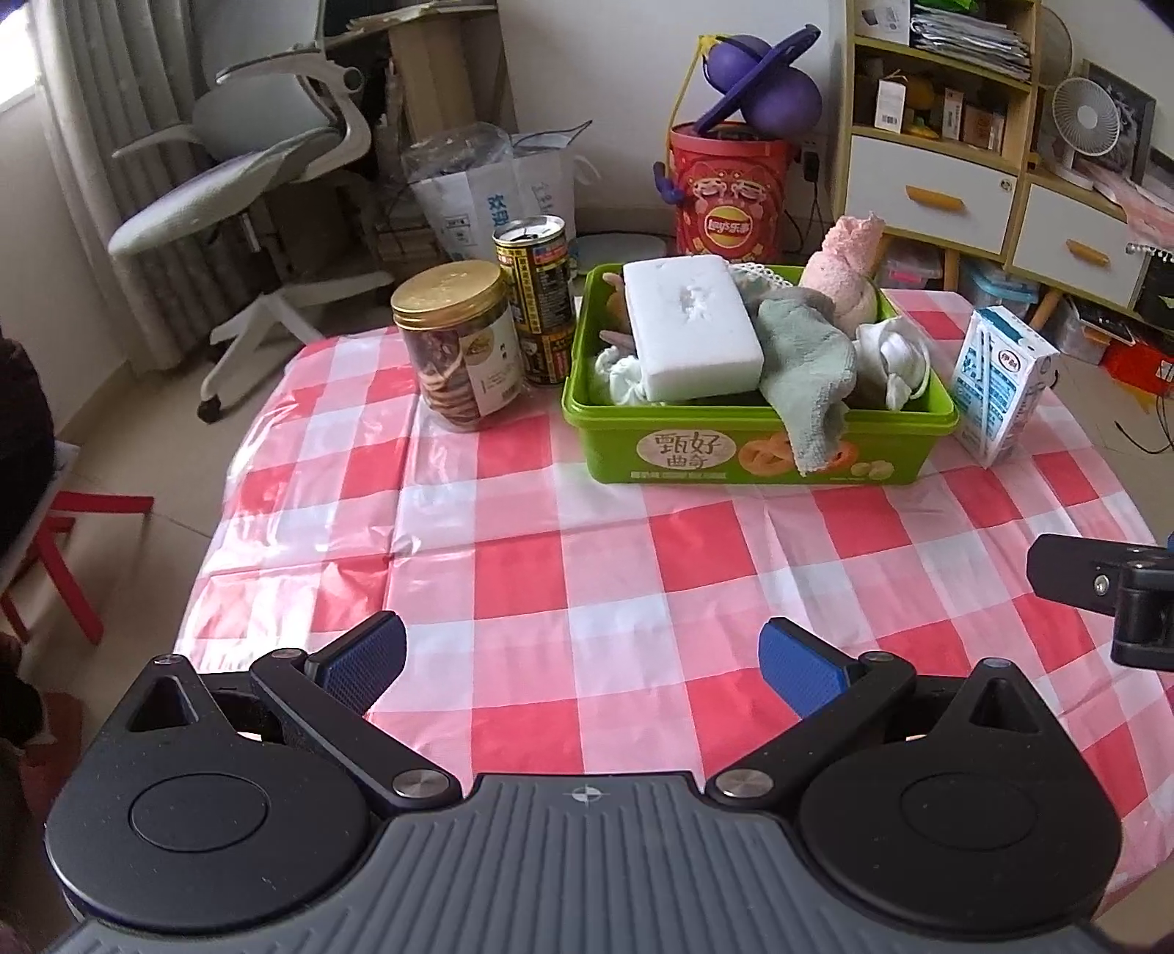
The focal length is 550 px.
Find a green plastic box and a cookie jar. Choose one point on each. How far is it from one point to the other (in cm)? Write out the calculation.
Green plastic box: pixel (756, 448), depth ~ 32.5 cm
Cookie jar: pixel (459, 346), depth ~ 36.3 cm
Offset across the image ~ 20.5 cm
Depth offset = 36.3 - 32.5 = 3.8 cm
Straight-line distance = sqrt(offset across the image**2 + depth offset**2) = sqrt(20.5**2 + 3.8**2) = 20.8 cm
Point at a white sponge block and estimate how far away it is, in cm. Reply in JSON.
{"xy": [694, 327], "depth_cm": 30.9}
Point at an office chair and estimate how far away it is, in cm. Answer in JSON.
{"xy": [250, 169], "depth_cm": 71.9}
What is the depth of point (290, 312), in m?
1.070
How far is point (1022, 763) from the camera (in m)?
0.051
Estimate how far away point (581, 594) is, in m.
0.310
